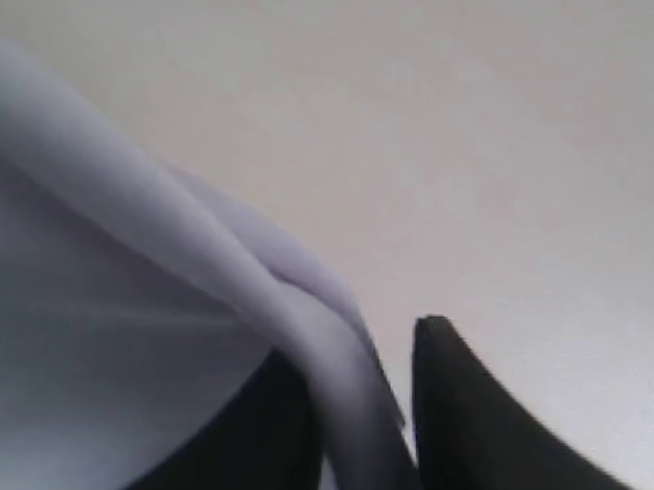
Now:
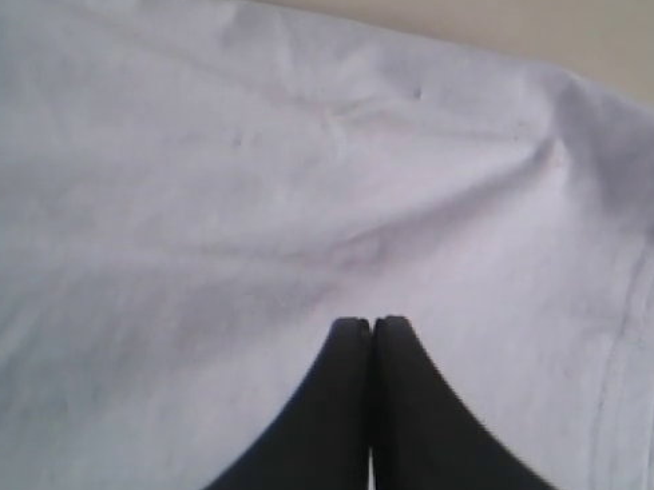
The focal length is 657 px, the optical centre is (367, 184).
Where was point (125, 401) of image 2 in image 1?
out of view
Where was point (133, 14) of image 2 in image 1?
out of view
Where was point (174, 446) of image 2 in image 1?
out of view
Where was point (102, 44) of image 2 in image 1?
out of view
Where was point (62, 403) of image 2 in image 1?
out of view
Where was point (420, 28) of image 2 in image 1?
out of view
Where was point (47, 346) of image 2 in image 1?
out of view
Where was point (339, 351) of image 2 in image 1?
on the gripper
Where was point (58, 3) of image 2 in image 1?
out of view
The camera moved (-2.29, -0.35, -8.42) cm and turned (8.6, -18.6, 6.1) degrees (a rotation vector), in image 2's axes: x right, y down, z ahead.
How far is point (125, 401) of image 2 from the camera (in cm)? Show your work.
Match in image 1: out of view, so can't triangulate
Depth: about 22.5 cm
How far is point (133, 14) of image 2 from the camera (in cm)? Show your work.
Match in image 1: out of view, so can't triangulate
Depth: about 23.7 cm
